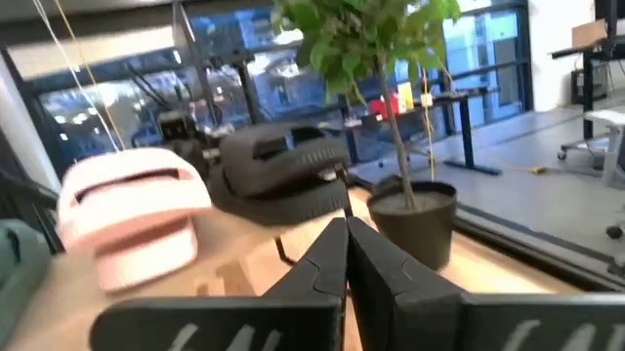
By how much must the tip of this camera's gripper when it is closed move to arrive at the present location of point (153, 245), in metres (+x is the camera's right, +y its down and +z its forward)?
(-0.132, 0.033, 0.123)

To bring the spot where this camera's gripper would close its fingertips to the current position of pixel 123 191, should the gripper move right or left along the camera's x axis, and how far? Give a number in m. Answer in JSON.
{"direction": "left", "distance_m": 0.145}

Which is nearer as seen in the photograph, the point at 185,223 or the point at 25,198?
the point at 185,223

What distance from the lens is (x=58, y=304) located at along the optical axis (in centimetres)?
24.2

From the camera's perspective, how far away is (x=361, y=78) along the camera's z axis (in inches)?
14.99

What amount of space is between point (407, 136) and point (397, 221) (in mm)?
3441

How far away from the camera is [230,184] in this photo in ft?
1.05

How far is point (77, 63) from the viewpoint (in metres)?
3.06

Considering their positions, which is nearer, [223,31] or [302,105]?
[223,31]

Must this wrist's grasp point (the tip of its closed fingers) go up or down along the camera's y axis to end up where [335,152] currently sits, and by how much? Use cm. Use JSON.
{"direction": "up", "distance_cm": 3.7}

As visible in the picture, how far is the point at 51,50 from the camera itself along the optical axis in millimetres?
2974

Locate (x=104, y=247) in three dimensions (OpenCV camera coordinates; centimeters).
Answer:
(-15.1, 5.0, 22.1)

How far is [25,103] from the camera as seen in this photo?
2983 millimetres

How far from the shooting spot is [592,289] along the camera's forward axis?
12.65 inches

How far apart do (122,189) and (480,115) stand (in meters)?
4.85

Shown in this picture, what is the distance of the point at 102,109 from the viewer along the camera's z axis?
3.18m

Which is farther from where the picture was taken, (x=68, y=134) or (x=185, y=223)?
(x=68, y=134)

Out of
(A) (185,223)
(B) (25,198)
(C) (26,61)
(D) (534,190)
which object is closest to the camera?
(A) (185,223)

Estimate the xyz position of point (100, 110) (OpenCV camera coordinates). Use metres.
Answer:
(-2.211, -0.663, 3.176)

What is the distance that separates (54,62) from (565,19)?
19.391 ft

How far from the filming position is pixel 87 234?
0.20m

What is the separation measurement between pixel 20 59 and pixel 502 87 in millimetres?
5497

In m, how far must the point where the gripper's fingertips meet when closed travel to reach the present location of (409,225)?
0.29

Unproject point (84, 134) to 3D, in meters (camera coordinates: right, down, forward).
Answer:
(-2.355, -0.422, 3.155)

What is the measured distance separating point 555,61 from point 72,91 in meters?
5.75

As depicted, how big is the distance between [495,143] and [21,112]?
4982mm

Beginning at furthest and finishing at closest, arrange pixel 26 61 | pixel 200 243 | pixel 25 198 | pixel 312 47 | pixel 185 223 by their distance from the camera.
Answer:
pixel 26 61 → pixel 25 198 → pixel 312 47 → pixel 200 243 → pixel 185 223
